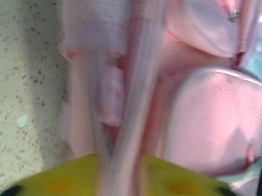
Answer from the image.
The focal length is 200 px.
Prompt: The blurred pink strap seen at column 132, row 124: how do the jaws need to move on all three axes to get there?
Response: 7 mm right, 10 mm up, 19 mm forward.

